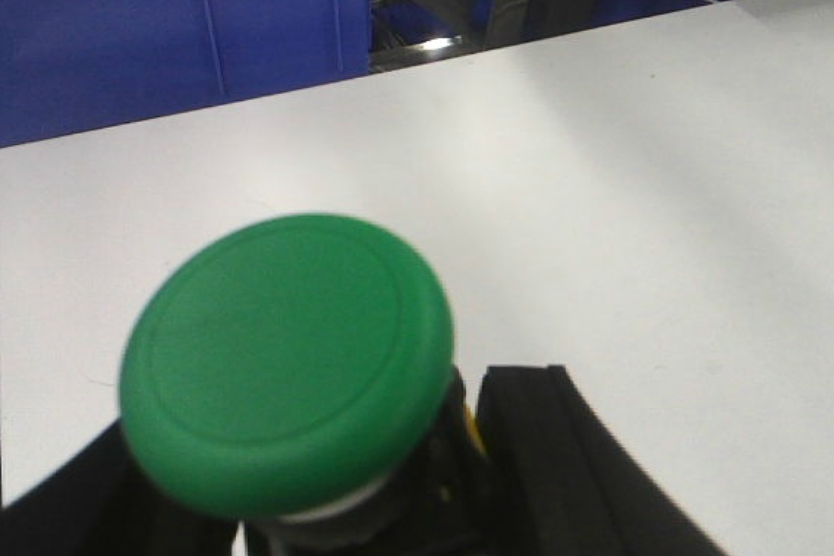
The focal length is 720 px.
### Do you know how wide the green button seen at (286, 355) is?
3.7 centimeters

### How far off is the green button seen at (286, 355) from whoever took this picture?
7.7 centimeters

